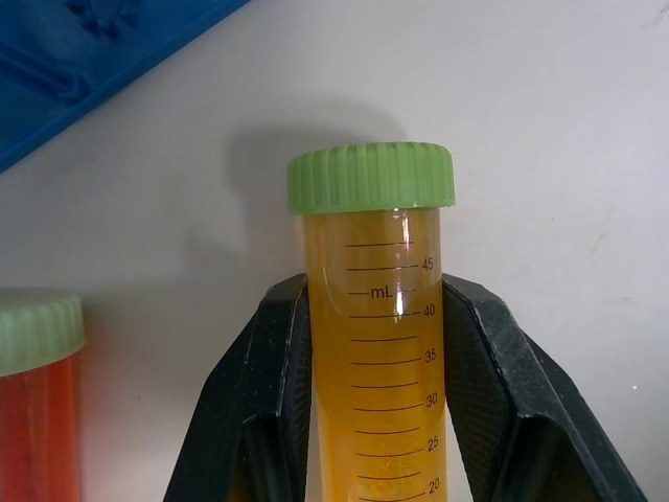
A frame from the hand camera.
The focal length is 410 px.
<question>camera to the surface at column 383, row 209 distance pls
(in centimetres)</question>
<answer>around 8 cm</answer>
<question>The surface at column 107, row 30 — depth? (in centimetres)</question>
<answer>around 10 cm</answer>
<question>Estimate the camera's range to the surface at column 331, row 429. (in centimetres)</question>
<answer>around 9 cm</answer>
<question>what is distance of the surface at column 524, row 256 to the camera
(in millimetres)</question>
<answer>around 108 mm</answer>
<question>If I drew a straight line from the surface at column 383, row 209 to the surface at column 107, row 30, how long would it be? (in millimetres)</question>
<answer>around 83 mm</answer>
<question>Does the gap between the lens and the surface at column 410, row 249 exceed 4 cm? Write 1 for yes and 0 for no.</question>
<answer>1</answer>
